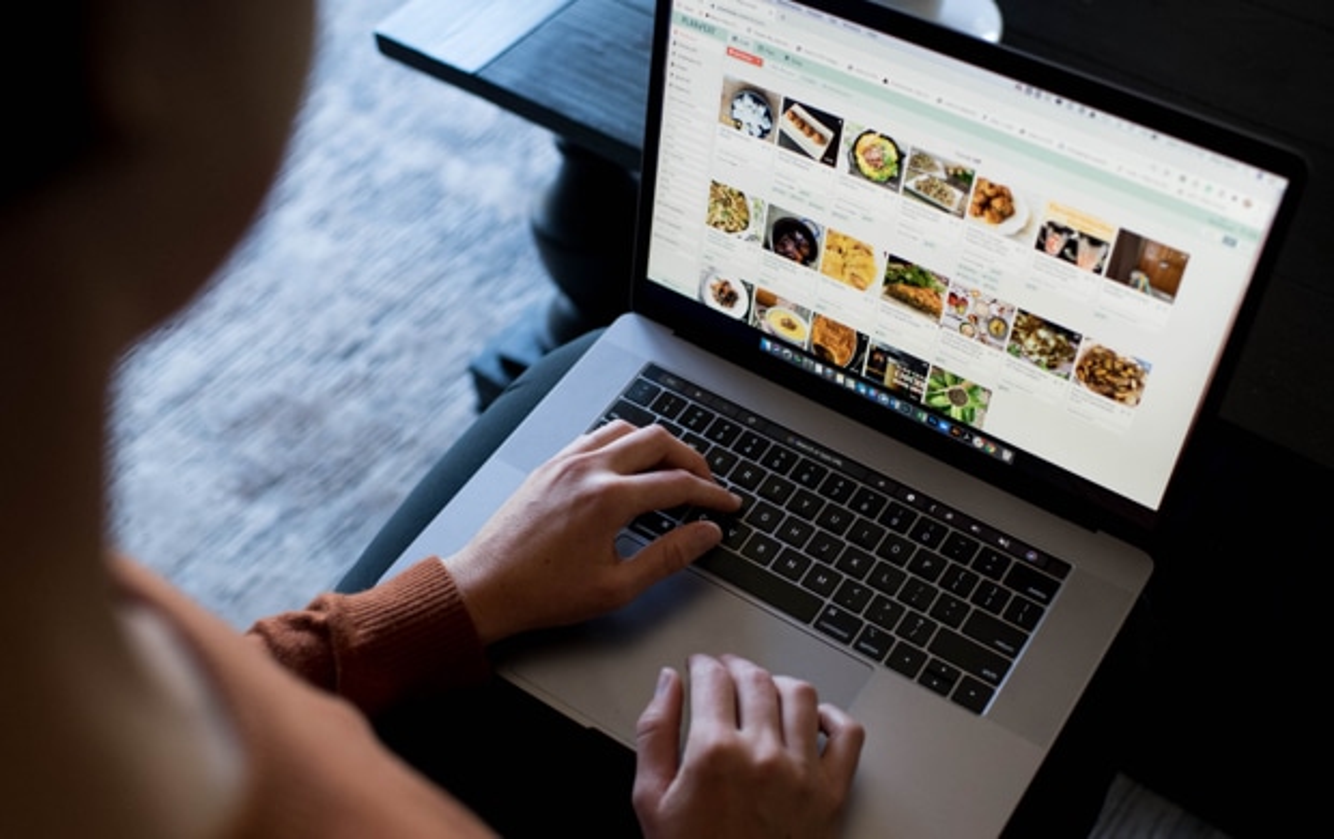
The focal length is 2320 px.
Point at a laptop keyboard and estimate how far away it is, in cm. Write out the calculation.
Position in the image: (853, 549)
Edge pixels: (616, 403), (1020, 648)
Size in the image = sqrt((1020 - 616)^2 + (648 - 403)^2) = 472 px
True size ≈ 25.9 cm
Depth = focal length * true size / size in the image = 2320 * 25.9 / 472 = 127.3 cm
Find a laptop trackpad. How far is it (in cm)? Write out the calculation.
Position in the image: (665, 640)
Edge pixels: (502, 665), (868, 665)
Size in the image = 868 - 502 = 366 px
True size ≈ 19.6 cm
Depth = focal length * true size / size in the image = 2320 * 19.6 / 366 = 124.2 cm
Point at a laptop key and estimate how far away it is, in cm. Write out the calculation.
Position in the image: (762, 584)
Edge pixels: (704, 556), (818, 612)
Size in the image = sqrt((818 - 704)^2 + (612 - 556)^2) = 127 px
True size ≈ 6.9 cm
Depth = focal length * true size / size in the image = 2320 * 6.9 / 127 = 126.0 cm
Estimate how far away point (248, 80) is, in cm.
63.9
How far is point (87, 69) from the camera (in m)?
0.631
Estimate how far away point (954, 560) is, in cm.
126.5
